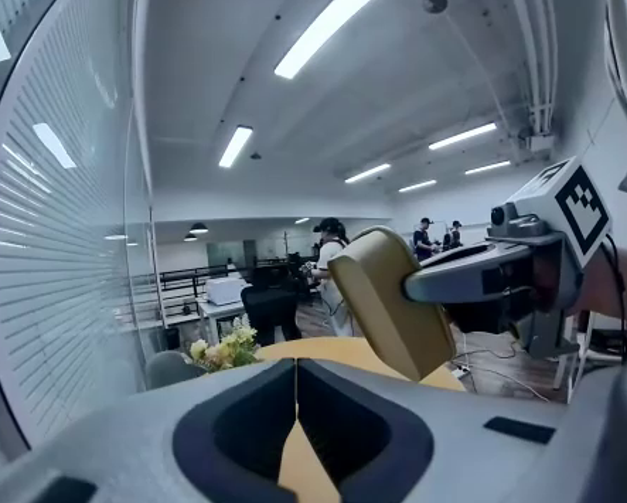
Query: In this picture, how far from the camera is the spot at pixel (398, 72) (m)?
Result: Approximately 2.63m.
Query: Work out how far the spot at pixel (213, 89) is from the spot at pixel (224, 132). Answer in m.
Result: Somewhere around 1.24m.
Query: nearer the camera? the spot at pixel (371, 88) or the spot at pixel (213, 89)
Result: The spot at pixel (213, 89) is the nearer one.
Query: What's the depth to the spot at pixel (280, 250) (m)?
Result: The spot at pixel (280, 250) sits about 5.96m away.
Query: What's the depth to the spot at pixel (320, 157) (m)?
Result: It's roughly 5.46m from the lens.
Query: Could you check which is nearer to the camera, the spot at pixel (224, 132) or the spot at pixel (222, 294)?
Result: The spot at pixel (222, 294) is in front.
